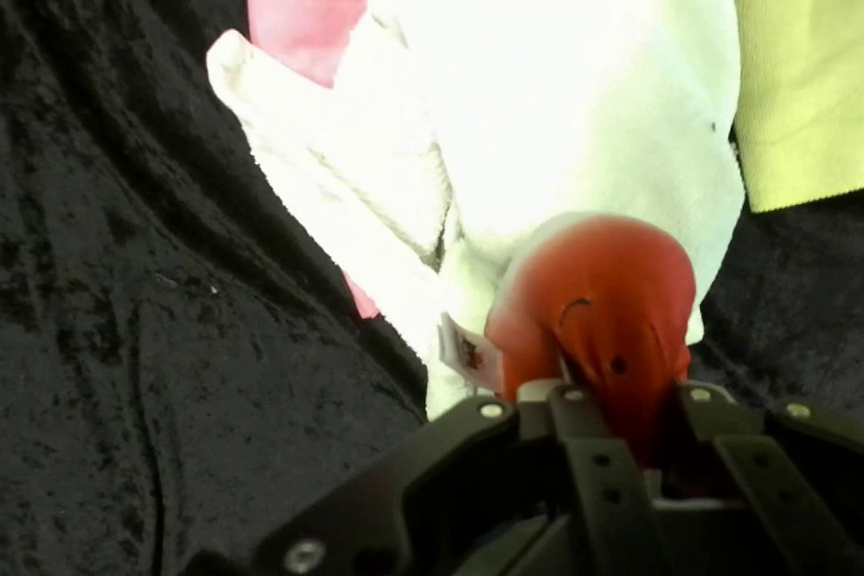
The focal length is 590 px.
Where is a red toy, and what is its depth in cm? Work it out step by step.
Pixel: (615, 273)
Edges: (510, 279), (687, 364)
Size in the image = sqrt((687 - 510)^2 + (364 - 279)^2) = 196 px
Actual size ≈ 4.9 cm
Depth = focal length * actual size / size in the image = 590 * 4.9 / 196 = 14.8 cm
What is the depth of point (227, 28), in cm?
31.3
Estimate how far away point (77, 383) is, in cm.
35.5
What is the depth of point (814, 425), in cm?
11.6
